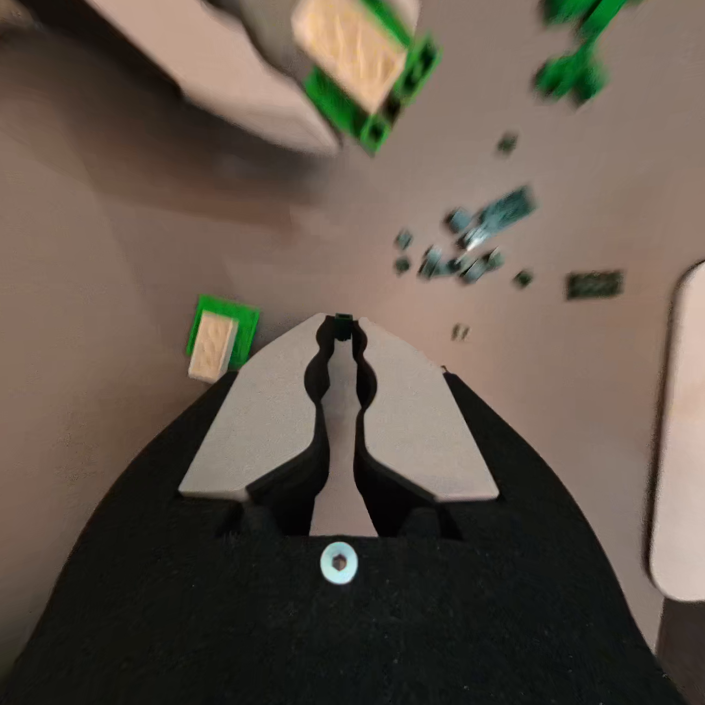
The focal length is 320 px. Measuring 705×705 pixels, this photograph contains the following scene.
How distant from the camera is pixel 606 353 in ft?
0.677

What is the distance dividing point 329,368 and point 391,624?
0.145m

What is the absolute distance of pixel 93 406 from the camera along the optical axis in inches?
6.72

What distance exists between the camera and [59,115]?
0.503 ft

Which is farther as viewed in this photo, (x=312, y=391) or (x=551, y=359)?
(x=551, y=359)

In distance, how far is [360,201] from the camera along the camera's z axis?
0.177 meters

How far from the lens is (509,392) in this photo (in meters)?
0.201

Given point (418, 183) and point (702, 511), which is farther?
point (702, 511)

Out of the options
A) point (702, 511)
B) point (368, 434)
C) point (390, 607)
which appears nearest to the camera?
point (390, 607)

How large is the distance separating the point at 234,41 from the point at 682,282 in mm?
274

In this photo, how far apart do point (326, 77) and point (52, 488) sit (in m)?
0.239

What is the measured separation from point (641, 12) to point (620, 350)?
0.644 ft

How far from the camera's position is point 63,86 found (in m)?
0.152

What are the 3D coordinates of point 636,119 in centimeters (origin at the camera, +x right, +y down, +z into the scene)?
(16.8, -13.9, 19.0)

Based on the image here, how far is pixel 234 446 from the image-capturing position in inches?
2.84

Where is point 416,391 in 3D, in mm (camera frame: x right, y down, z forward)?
(17, 11, 89)

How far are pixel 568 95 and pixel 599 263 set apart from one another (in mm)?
99

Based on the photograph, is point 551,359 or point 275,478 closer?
point 275,478

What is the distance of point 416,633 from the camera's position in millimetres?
44

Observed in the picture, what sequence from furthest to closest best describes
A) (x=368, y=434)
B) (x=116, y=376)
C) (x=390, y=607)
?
(x=116, y=376), (x=368, y=434), (x=390, y=607)

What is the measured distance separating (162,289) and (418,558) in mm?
178

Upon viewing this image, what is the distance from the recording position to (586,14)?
178mm

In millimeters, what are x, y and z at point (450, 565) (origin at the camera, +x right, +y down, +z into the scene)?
(15, 33, 51)
